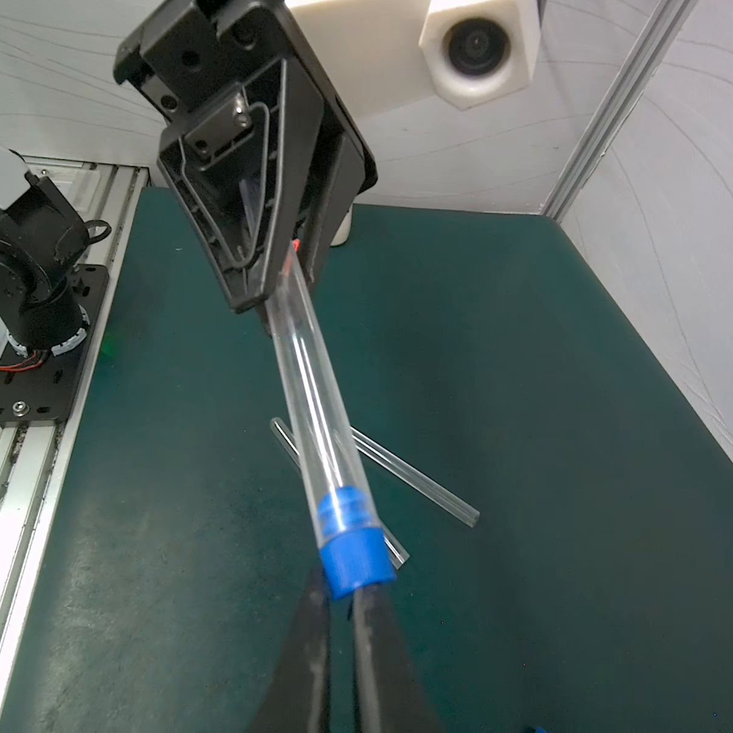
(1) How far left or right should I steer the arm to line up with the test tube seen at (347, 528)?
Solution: right 2 mm
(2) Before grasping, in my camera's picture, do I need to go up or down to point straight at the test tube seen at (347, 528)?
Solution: up
